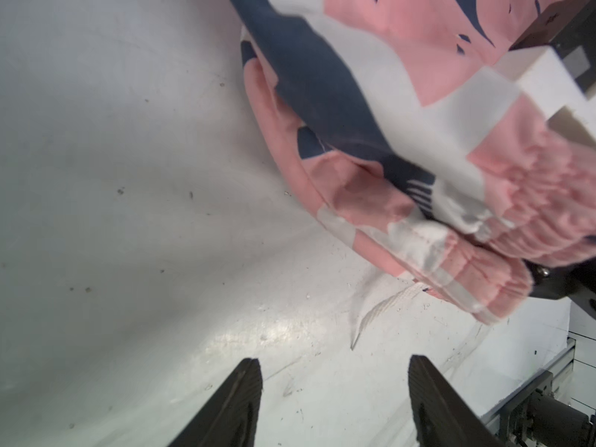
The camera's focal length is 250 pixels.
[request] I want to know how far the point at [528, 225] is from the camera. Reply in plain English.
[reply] 0.063m from the camera.
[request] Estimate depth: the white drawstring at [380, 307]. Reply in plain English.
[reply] The camera is 0.190m from the white drawstring at [380, 307].
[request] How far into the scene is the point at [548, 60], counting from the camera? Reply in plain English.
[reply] The camera is 0.088m from the point at [548, 60].
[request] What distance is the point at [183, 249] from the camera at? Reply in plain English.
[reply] Around 0.118m.
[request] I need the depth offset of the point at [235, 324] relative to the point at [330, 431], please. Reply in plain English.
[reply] That's about -0.042m.
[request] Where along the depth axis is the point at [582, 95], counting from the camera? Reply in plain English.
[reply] Approximately 0.092m.
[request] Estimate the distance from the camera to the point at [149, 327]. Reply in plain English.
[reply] It's about 0.114m away.
